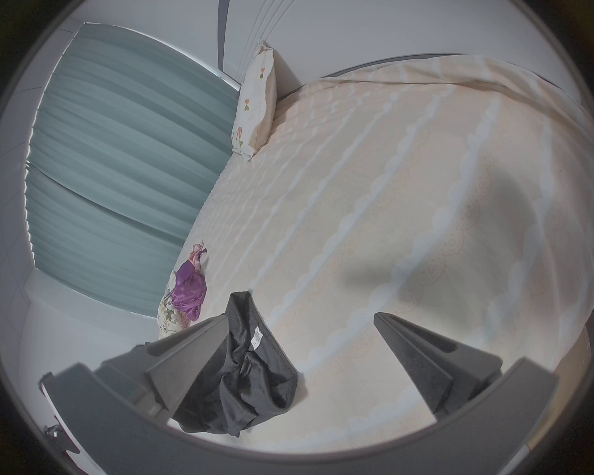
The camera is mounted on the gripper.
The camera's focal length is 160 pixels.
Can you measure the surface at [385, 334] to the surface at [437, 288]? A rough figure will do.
6 centimetres
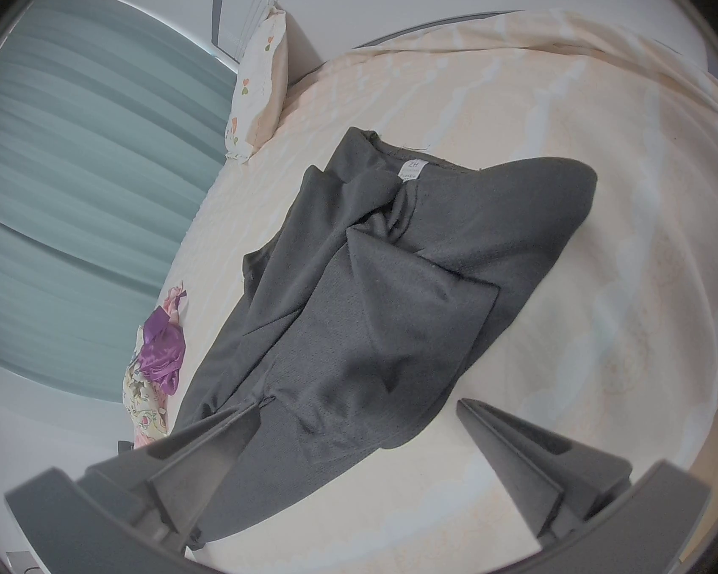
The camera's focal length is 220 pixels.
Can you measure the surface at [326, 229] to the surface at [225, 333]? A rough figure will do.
18 centimetres
